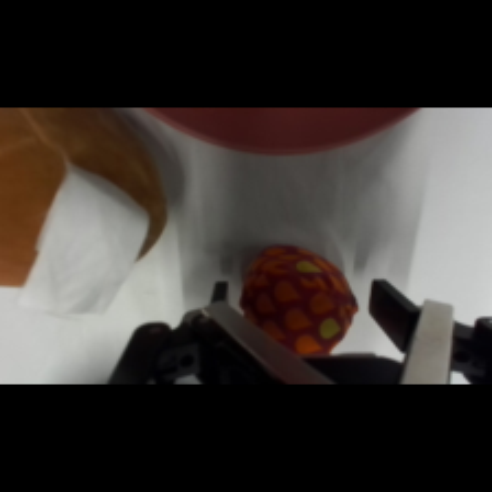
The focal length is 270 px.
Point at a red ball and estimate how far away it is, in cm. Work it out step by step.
Location: (299, 299)
Opposite edges: (253, 264), (345, 332)
Size in the image = √((345 - 253)² + (332 - 264)²) = 114 px
Physical size ≈ 5.4 cm
Distance from the camera = focal length × physical size / size in the image = 270 × 5.4 / 114 = 12.8 cm
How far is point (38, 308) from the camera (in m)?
0.076
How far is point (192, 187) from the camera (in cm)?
15.2
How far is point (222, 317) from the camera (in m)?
0.099
